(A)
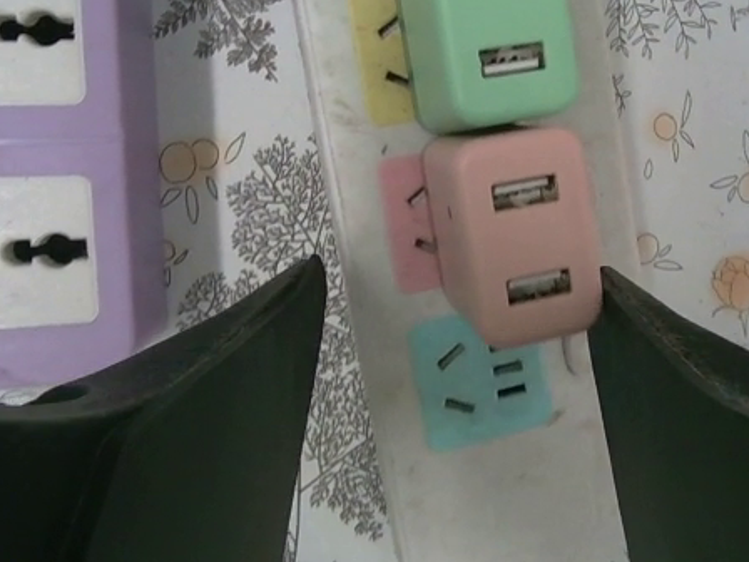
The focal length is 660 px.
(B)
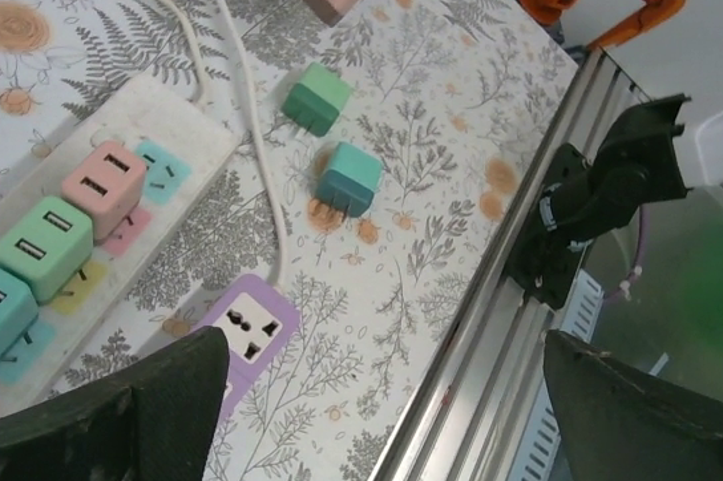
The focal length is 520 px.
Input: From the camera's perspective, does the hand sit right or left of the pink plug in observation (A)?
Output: Left.
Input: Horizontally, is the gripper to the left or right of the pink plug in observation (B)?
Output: Right.
